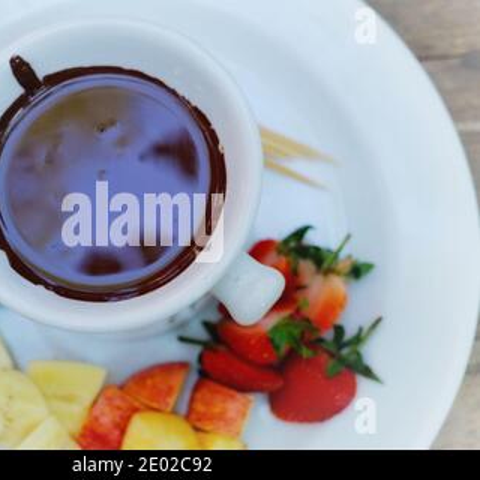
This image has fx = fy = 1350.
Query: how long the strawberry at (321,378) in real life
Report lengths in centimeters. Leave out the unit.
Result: 5.0
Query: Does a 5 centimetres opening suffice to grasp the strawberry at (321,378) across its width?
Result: yep
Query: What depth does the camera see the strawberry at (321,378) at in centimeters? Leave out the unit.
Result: 47.9
